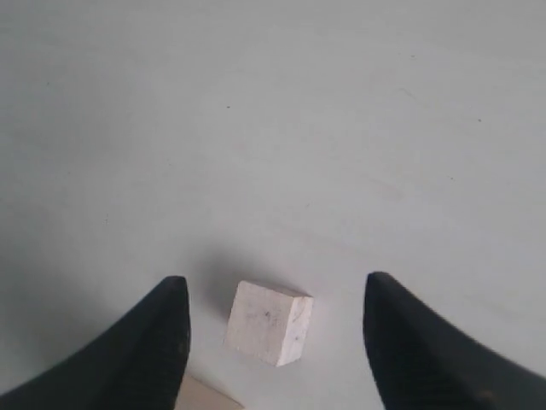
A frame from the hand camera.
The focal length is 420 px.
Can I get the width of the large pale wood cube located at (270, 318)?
5.1 cm
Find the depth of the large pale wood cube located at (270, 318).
25.3 cm
